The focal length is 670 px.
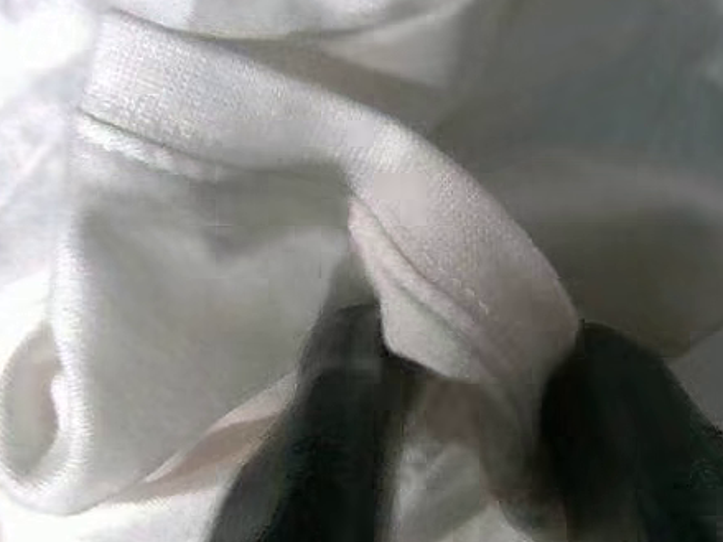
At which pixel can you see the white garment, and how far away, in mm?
(461, 264), 71 mm

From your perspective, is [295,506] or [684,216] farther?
[684,216]

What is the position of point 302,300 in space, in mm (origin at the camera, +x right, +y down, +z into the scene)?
(-8, 4, 90)

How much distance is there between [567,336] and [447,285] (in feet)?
0.055

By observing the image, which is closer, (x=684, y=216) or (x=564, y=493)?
(x=564, y=493)

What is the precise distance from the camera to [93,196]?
79 mm

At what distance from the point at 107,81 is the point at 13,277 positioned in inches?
1.92

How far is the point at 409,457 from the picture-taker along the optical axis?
0.086 m

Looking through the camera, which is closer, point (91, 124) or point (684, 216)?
point (91, 124)

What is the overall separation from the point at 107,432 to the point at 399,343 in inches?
1.45

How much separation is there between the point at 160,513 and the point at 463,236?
64mm

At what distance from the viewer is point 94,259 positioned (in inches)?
3.12

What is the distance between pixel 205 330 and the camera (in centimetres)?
8.7

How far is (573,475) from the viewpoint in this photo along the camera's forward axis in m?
0.072

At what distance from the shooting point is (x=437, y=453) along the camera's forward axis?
0.085 meters

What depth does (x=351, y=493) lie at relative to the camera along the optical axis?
2.49 inches

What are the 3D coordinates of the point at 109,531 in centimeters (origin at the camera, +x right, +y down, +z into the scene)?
(-3.9, 4.1, 10.8)

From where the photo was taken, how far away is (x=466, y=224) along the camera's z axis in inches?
2.81
